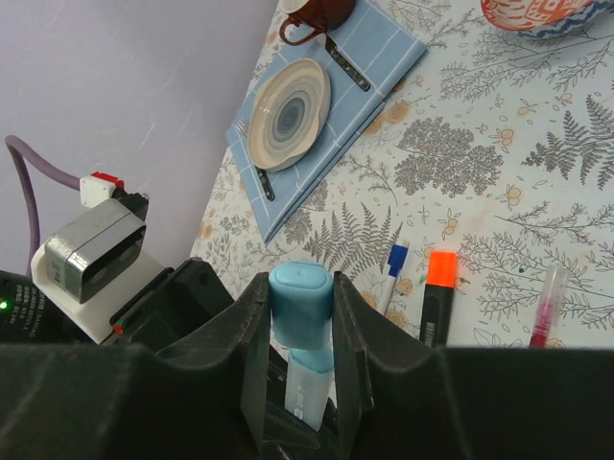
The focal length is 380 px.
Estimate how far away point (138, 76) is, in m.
0.68
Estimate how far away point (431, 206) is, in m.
0.39
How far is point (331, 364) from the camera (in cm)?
17.5
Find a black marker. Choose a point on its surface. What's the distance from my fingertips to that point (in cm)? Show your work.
Where the fingertips would meet: pixel (303, 282), depth ≈ 14.9 cm
Black marker: pixel (442, 265), depth ≈ 34.9 cm
Ahead = object depth − fingertip depth = 34.9 − 14.9 = 20.0 cm
Right of the fingertips ≈ 12.7 cm
Down from the fingertips ≈ 1.0 cm
Straight-line distance = √(ahead² + right² + down²) = √(20.0² + 12.7² + 1.0²) = 23.7 cm
